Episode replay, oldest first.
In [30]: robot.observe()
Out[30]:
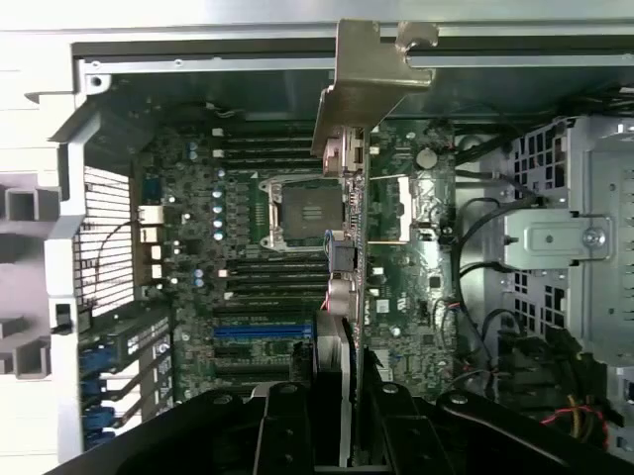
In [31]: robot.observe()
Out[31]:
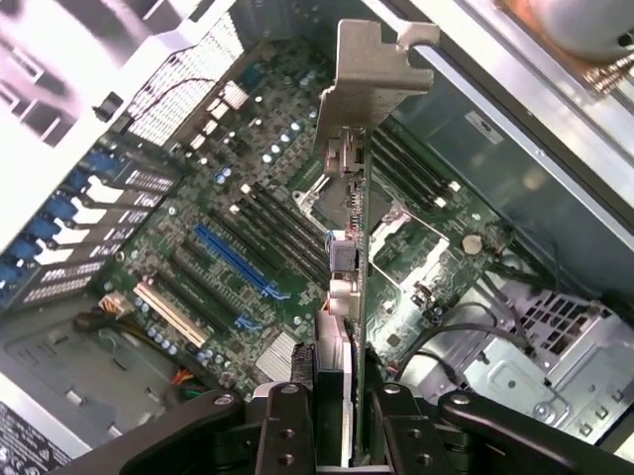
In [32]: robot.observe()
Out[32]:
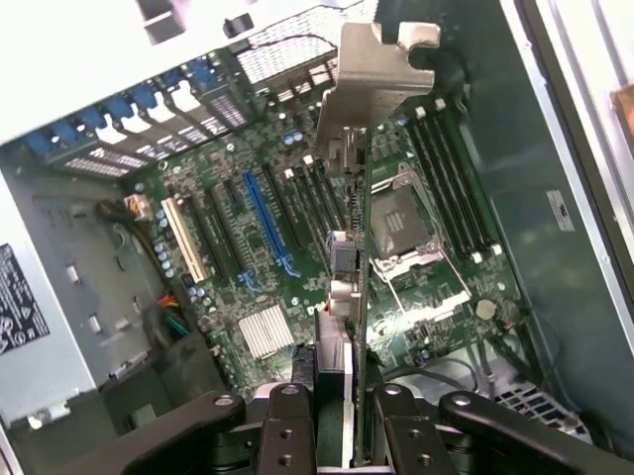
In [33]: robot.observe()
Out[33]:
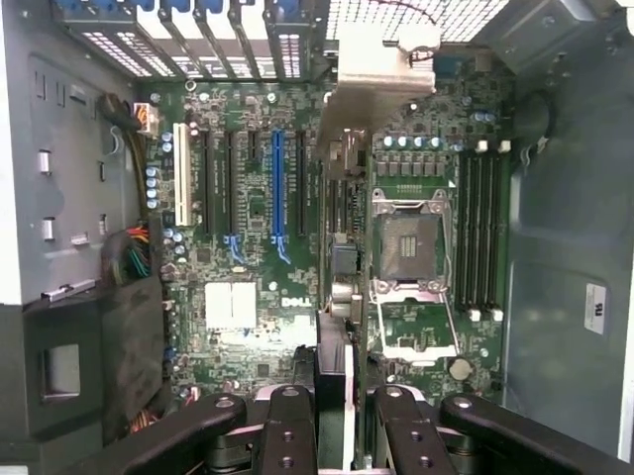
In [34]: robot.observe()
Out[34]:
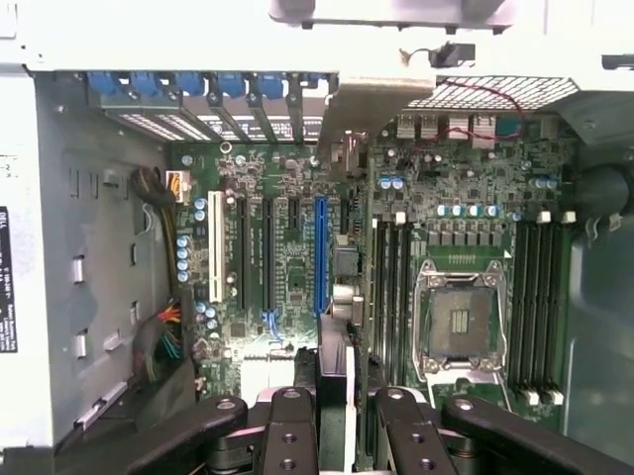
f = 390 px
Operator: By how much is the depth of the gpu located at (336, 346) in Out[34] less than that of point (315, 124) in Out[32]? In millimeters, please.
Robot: 248 mm
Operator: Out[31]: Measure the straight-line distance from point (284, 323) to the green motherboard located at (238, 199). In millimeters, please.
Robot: 132 mm
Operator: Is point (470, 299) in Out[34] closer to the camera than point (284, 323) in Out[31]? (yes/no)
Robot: yes
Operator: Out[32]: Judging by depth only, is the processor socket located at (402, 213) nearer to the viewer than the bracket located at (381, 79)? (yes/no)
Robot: no
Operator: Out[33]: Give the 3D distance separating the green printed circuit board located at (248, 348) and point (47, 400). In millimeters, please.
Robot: 165 mm
